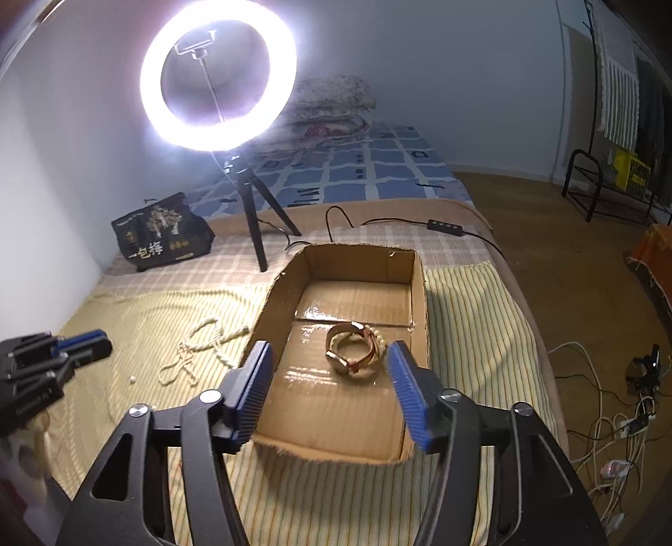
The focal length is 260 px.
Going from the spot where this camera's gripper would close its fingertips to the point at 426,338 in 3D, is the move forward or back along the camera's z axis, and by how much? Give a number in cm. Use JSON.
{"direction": "forward", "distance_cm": 10.2}

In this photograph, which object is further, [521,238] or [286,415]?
[521,238]

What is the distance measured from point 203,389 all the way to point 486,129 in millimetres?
1842

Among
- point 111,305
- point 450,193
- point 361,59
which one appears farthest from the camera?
point 361,59

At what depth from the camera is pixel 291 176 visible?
0.813m

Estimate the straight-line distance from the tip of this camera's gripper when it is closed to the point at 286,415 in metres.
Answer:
0.168

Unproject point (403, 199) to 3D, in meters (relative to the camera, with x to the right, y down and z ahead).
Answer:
(0.167, -0.184, 0.560)

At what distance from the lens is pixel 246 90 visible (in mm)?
284

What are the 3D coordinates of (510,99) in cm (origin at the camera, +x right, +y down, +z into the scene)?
(112.8, -112.7, 101.7)

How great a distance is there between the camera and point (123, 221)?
0.435 metres

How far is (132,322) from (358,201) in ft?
1.790

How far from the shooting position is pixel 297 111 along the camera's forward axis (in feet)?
3.030

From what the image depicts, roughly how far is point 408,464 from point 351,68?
1635 mm

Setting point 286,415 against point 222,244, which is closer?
point 286,415

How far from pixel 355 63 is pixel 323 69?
18.3 cm

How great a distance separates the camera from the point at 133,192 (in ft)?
2.103

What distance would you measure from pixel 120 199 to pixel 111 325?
45.8 cm

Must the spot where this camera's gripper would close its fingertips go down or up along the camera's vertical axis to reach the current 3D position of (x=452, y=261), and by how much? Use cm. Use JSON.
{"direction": "up", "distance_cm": 6.6}

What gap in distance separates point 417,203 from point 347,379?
0.428 m

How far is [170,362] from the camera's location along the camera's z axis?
1.039 ft

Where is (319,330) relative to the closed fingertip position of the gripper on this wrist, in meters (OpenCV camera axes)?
(-0.015, 0.028, 0.197)

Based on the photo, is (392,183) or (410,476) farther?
(392,183)

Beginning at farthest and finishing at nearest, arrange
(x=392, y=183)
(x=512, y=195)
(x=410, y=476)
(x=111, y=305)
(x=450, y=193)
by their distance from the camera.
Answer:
(x=512, y=195) → (x=392, y=183) → (x=450, y=193) → (x=111, y=305) → (x=410, y=476)

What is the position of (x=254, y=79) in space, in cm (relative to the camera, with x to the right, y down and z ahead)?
(-10.7, -28.1, 27.1)

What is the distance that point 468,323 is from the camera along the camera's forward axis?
0.295m

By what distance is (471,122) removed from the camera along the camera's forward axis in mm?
1212

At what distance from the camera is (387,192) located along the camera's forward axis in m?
0.620
